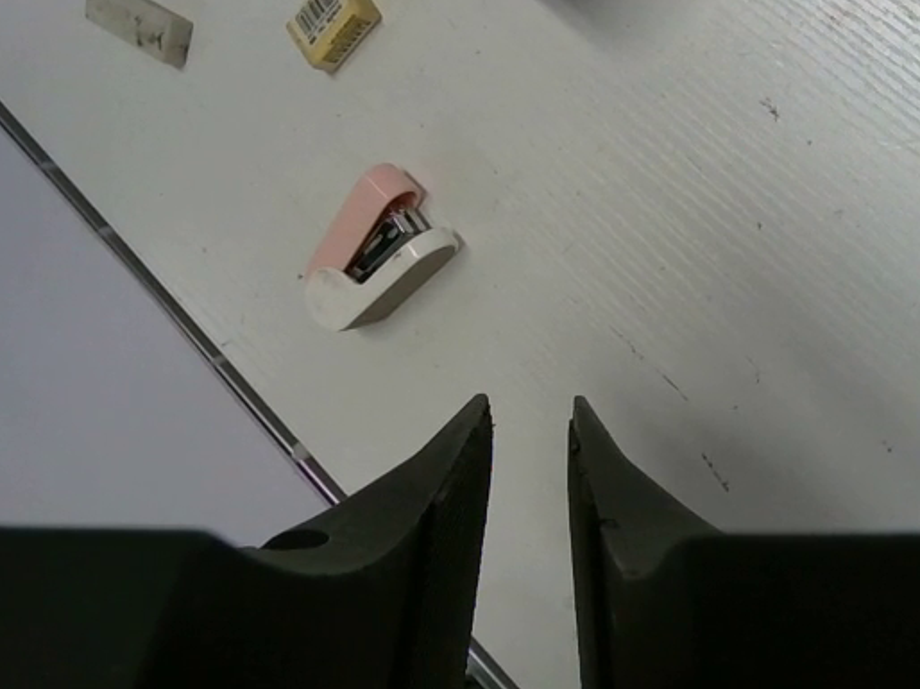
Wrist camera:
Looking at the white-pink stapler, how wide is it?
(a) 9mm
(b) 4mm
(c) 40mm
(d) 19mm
c
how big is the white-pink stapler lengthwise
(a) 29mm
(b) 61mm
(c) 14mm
b
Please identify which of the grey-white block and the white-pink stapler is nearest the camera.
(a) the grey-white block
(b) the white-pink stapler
b
